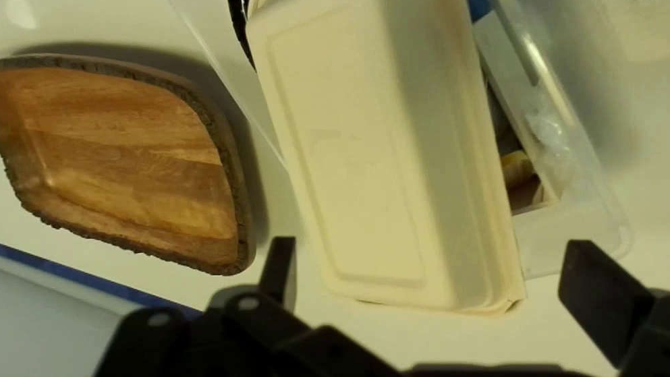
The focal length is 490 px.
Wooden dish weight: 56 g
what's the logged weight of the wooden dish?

The wooden dish is logged at 56 g.

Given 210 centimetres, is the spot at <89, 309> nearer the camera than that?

yes

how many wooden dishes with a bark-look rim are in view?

Just one.

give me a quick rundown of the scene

A brown wooden dish with a rough dark rim sits on a white surface at the left. Next to it, a cream-coloured container lies over part of a clear plastic bin with some small items inside. Black gripper fingers show along the bottom edge.

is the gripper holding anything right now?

No, the gripper's fingers are open and nothing appears to be held between them.

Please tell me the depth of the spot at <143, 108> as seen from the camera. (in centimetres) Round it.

59

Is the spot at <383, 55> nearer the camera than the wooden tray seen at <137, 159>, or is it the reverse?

spot at <383, 55>

